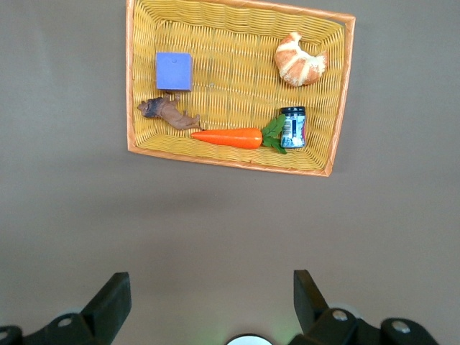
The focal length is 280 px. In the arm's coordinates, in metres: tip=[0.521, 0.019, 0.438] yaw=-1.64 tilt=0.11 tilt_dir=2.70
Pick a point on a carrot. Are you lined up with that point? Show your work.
Carrot: pixel (241, 138)
Going straight down, the gripper lands at: (231, 161)
Offset right in the picture ≈ 0.019 m
Offset up in the picture ≈ 0.042 m
Picture right, in the arm's axes = (cos(yaw), sin(yaw)) = (cos(-1.64), sin(-1.64)) = (-0.069, -0.998)
Picture up, in the arm's axes = (-sin(yaw), cos(yaw)) = (0.998, -0.069)
Move = offset right × picture right + offset up × picture up = 0.019 × (-0.069, -0.998) + 0.042 × (0.998, -0.069) = (0.041, -0.022) m
New position = tip + move = (0.521, 0.019) + (0.041, -0.022) = (0.562, -0.003) m
Distance to move = √(0.041² + (-0.022)²) = 0.047 m
Lined up (within 0.02 m)? 0.047 ≥ 0.02, so no
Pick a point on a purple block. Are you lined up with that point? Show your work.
Purple block: pixel (173, 65)
Going straight down, the gripper lands at: (231, 161)
Offset right in the picture ≈ -0.102 m
Offset up in the picture ≈ 0.177 m
Picture right, in the arm's axes = (cos(yaw), sin(yaw)) = (cos(-1.64), sin(-1.64)) = (-0.069, -0.998)
Picture up, in the arm's axes = (-sin(yaw), cos(yaw)) = (0.998, -0.069)
Move = offset right × picture right + offset up × picture up = -0.102 × (-0.069, -0.998) + 0.177 × (0.998, -0.069) = (0.184, 0.090) m
New position = tip + move = (0.521, 0.019) + (0.184, 0.090) = (0.705, 0.109) m
Distance to move = √(0.184² + 0.090²) = 0.205 m
Lined up (within 0.02 m)? 0.205 ≥ 0.02, so no
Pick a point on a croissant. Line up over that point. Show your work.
Croissant: pixel (300, 68)
Going straight down, the gripper lands at: (231, 161)
Offset right in the picture ≈ 0.129 m
Offset up in the picture ≈ 0.170 m
Picture right, in the arm's axes = (cos(yaw), sin(yaw)) = (cos(-1.64), sin(-1.64)) = (-0.069, -0.998)
Picture up, in the arm's axes = (-sin(yaw), cos(yaw)) = (0.998, -0.069)
Move = offset right × picture right + offset up × picture up = 0.129 × (-0.069, -0.998) + 0.170 × (0.998, -0.069) = (0.161, -0.140) m
New position = tip + move = (0.521, 0.019) + (0.161, -0.140) = (0.682, -0.121) m
Distance to move = √(0.161² + (-0.140)²) = 0.213 m
Already lined up (within 0.02 m)? 0.213 ≥ 0.02, so no
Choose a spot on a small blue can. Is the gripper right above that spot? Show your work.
Small blue can: pixel (292, 138)
Going straight down, the gripper lands at: (231, 161)
Offset right in the picture ≈ 0.118 m
Offset up in the picture ≈ 0.043 m
Picture right, in the arm's axes = (cos(yaw), sin(yaw)) = (cos(-1.64), sin(-1.64)) = (-0.069, -0.998)
Picture up, in the arm's axes = (-sin(yaw), cos(yaw)) = (0.998, -0.069)
Move = offset right × picture right + offset up × picture up = 0.118 × (-0.069, -0.998) + 0.043 × (0.998, -0.069) = (0.035, -0.121) m
New position = tip + move = (0.521, 0.019) + (0.035, -0.121) = (0.556, -0.102) m
Distance to move = √(0.035² + (-0.121)²) = 0.126 m
Lined up (within 0.02 m)? 0.126 ≥ 0.02, so no
